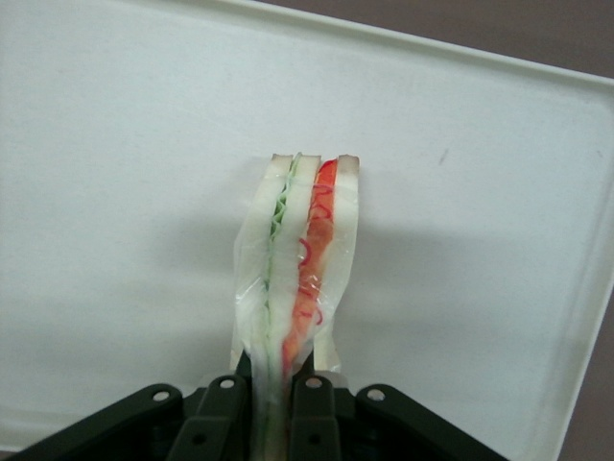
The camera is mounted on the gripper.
Q1. In this camera frame, is the tray @ (148, 112) above or below where the gripper is pointing, i.e. should it move up or down?
A1. up

Q2. how far in front of the tool tip is the tray @ (148, 112), along the approach
Report lengths in cm. Round it. Leave out the unit.
A2. 5

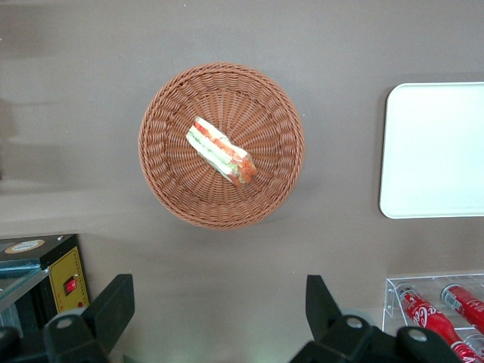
Q3. In this camera frame, is the basket @ (231, 94) above or below where the gripper is pointing, i.e. should it move up or down?
A3. up

Q4. how far in front of the tool tip is the basket @ (231, 94), along the approach
Report lengths in cm. Round it. Leave out the unit.
A4. 41

